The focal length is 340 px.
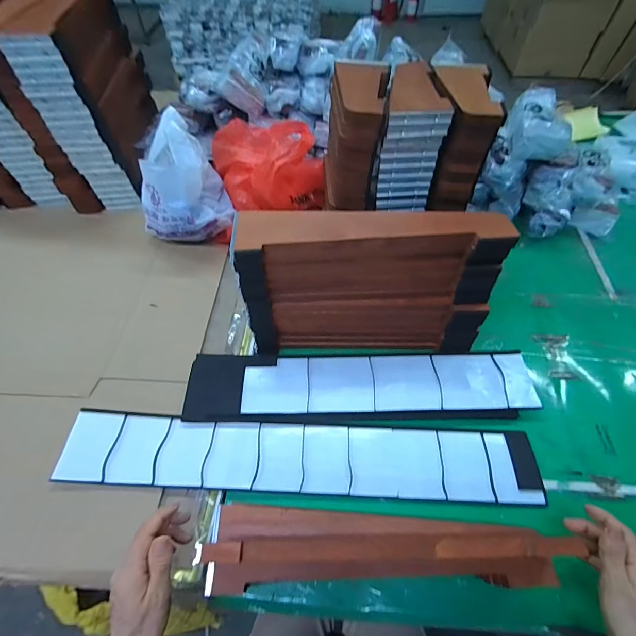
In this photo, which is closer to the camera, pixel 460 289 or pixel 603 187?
pixel 460 289

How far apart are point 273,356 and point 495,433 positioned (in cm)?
35.1

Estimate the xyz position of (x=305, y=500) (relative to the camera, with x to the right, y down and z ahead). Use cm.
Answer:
(-1.6, 24.2, 43.7)

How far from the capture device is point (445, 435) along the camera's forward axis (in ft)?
1.578

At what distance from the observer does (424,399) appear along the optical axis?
1.623 ft

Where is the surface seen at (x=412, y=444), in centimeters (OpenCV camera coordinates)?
(13.5, 18.2, 47.5)

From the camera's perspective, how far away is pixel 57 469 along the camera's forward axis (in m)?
0.443

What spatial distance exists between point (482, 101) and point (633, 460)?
530 millimetres

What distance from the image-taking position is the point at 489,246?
0.423m

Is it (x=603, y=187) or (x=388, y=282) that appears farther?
(x=603, y=187)

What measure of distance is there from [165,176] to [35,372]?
707mm

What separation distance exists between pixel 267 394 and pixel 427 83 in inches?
19.15

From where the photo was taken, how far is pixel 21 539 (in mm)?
722

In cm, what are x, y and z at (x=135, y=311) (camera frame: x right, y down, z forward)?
(-32.5, -1.0, 61.1)

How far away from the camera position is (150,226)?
0.662m

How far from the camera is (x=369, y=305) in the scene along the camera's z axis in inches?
19.20

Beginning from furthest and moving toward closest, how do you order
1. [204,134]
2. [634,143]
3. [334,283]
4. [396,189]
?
[634,143] → [204,134] → [396,189] → [334,283]

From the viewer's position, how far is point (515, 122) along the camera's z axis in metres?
0.653

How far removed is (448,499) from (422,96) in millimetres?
524

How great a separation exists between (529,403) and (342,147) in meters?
0.457

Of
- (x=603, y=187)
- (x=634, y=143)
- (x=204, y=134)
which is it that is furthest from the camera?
(x=634, y=143)

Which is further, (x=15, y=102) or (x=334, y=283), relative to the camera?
(x=15, y=102)

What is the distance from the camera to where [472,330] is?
516mm
